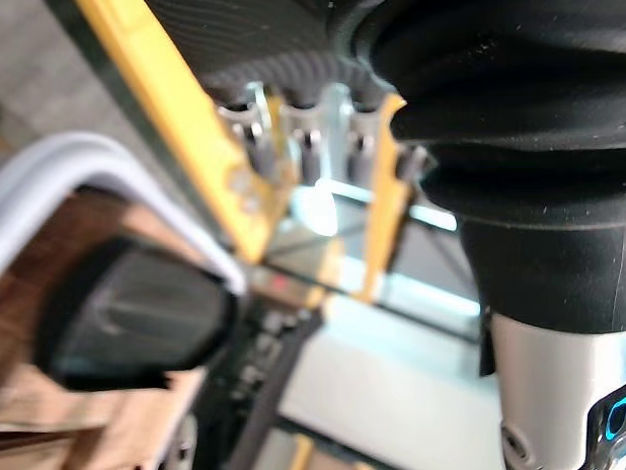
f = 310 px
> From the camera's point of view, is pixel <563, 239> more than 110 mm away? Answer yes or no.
No
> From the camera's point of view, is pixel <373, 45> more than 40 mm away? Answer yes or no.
Yes
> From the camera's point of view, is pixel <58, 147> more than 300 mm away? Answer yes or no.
No
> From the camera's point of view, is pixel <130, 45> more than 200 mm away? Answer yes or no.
Yes
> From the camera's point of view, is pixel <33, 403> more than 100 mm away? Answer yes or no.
Yes
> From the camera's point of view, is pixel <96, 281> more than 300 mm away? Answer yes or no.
No
